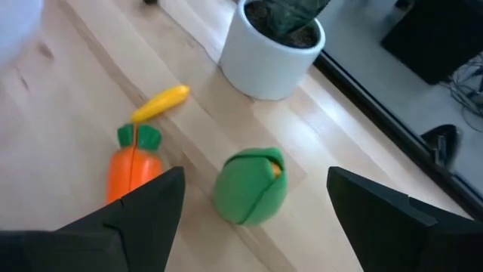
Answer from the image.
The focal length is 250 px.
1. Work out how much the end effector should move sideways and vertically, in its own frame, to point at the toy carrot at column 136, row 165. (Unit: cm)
left 8.2, then down 2.4
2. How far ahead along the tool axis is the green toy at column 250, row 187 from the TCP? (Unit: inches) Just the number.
1.2
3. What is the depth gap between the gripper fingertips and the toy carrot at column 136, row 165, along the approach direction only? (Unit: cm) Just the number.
5.4
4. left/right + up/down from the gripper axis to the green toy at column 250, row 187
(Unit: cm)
left 0.4, then down 2.6
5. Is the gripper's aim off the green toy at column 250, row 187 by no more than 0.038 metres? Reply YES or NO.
YES.
